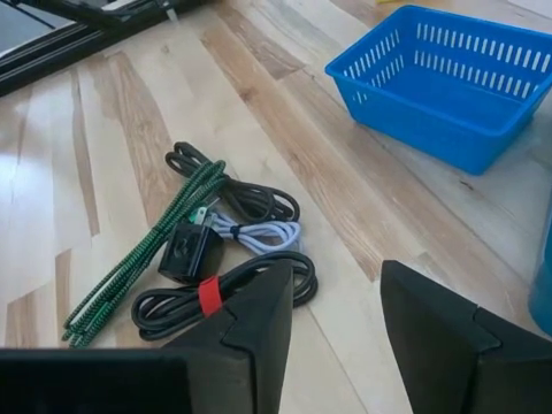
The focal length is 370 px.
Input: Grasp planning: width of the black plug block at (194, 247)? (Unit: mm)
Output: 39
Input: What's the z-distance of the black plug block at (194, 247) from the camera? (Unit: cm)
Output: 26
